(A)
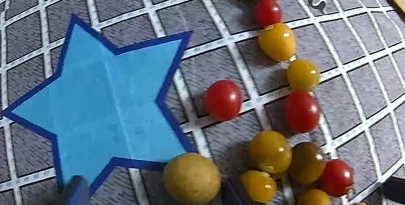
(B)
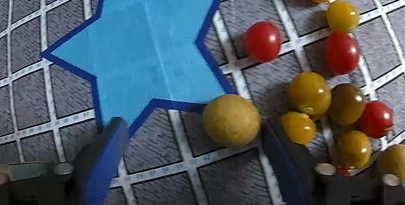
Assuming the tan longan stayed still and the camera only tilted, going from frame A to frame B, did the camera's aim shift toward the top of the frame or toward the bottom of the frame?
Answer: toward the bottom of the frame
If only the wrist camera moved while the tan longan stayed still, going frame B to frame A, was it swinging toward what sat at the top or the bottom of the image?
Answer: the top
